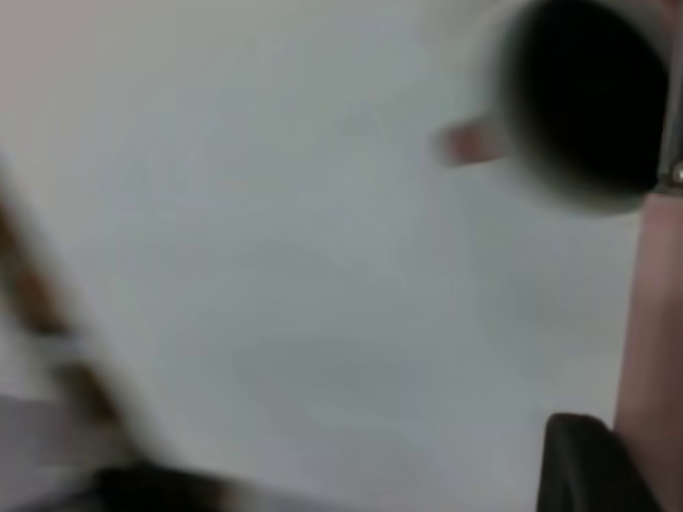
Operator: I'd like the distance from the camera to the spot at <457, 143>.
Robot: Depth: 15.3 inches.
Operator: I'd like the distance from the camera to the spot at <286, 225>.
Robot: Depth: 19.5 inches.
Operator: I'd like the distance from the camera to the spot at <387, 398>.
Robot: Depth: 19.7 inches.
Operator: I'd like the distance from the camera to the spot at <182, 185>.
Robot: Depth: 21.6 inches.
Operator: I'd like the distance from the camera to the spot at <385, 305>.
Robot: Depth: 18.5 inches.
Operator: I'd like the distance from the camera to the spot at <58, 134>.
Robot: Depth: 24.5 inches.
